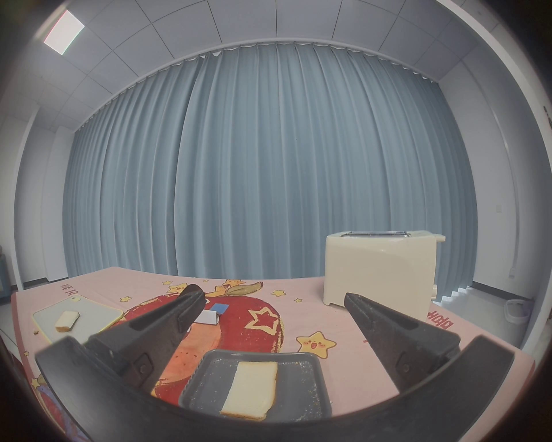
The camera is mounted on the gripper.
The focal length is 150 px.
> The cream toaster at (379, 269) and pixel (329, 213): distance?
about 30.7 in
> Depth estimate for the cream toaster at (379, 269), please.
about 9.0 in
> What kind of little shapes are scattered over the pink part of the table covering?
Yellow cartoon stars
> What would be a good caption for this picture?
A robot gripper reaches over a table set with bread and a toaster.
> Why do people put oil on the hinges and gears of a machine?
Oil reduces friction, so the parts move smoothly and wear out more slowly.
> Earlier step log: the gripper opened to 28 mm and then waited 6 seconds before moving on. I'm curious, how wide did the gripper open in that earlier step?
The gripper opened to 28 mm.
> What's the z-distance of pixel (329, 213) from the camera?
about 38.5 in
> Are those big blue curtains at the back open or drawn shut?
The blue curtains are drawn shut.
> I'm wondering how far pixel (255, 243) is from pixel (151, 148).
about 49.4 in
